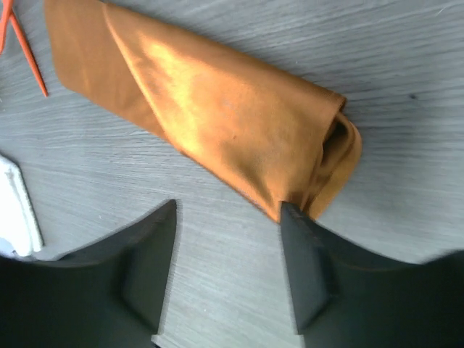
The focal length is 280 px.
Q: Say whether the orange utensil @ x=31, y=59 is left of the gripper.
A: Yes.
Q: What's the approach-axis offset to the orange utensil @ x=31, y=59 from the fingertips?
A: 0.228 metres.
